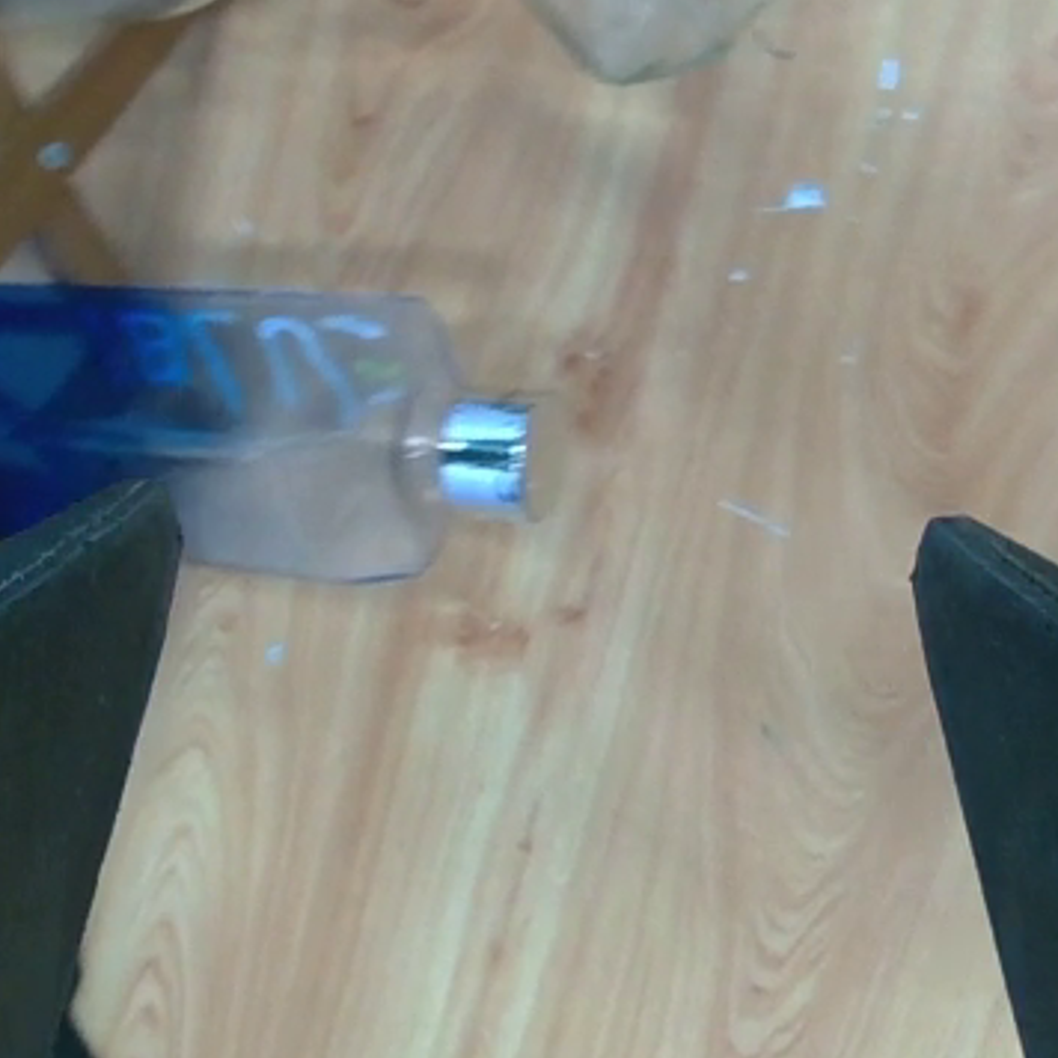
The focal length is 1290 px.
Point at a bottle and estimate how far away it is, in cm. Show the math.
Location: (277, 399)
Endpoints: (204, 560), (215, 293)
Size in the image = √((215 − 204)² + (560 − 293)²) = 267 px
Physical size ≈ 7.4 cm
Distance = focal length × physical size / size in the image = 1290 × 7.4 / 267 = 35.8 cm
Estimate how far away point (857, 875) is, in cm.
36.7
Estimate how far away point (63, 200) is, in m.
0.382
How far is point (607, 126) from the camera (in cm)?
39.3
